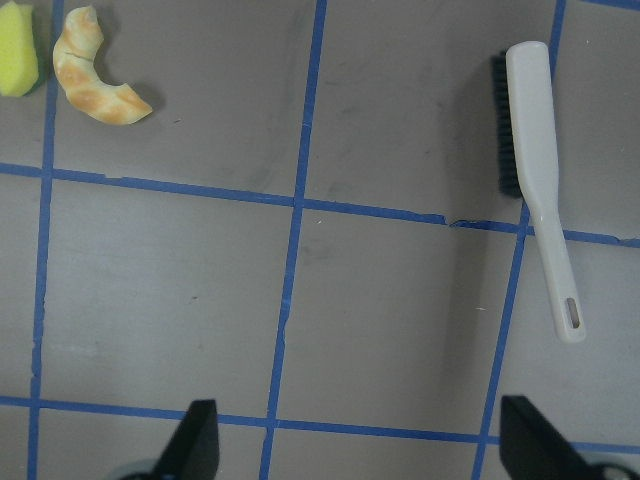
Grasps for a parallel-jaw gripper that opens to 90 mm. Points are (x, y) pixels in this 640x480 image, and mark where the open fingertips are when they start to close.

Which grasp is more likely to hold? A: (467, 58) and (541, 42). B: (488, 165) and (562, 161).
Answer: B

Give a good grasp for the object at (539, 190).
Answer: [[493, 196], [568, 181]]

